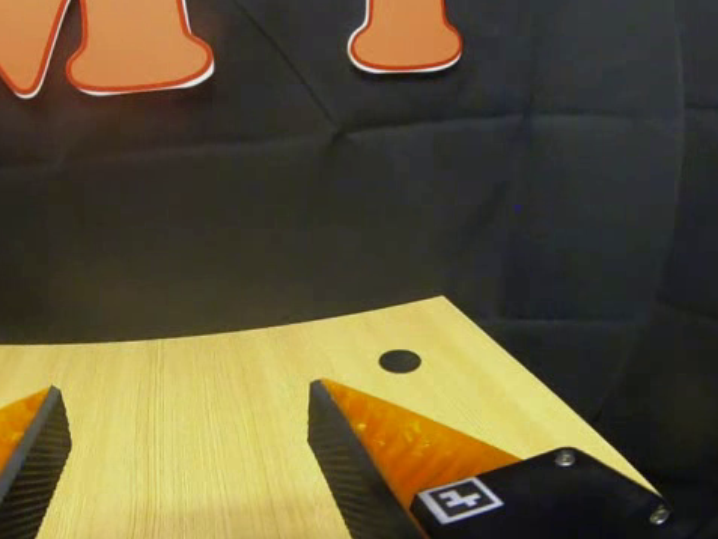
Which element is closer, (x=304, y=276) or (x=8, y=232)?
(x=8, y=232)

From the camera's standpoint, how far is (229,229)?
0.57 m

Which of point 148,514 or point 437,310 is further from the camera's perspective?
point 437,310

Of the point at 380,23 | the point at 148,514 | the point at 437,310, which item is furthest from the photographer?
the point at 437,310

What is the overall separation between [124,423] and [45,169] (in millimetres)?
347

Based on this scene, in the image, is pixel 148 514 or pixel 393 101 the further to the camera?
pixel 393 101

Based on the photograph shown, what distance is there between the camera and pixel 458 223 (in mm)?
716

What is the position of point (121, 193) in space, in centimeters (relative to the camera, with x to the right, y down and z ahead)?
(-26.6, -9.4, 48.6)

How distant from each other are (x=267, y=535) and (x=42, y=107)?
540mm

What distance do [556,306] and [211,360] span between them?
2.141 ft

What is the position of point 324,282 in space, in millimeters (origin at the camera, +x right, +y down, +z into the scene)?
(-48, 20, 673)

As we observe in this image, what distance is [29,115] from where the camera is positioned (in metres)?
0.39

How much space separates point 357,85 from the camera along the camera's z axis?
20.97 inches

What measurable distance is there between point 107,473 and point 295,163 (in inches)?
17.59

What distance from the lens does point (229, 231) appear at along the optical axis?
56.9 cm

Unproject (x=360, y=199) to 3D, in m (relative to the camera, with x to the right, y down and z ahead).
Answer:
(0.003, -0.101, 0.620)

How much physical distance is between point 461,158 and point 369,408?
1.875 feet

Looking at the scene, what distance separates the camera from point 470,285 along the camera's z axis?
0.80m

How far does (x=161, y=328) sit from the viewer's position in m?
0.62

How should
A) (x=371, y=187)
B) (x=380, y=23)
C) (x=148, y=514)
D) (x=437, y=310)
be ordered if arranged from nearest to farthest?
(x=148, y=514), (x=380, y=23), (x=371, y=187), (x=437, y=310)

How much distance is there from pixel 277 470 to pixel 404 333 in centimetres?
30.8

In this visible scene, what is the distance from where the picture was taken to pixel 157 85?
0.43 m

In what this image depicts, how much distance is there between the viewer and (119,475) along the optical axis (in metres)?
0.41
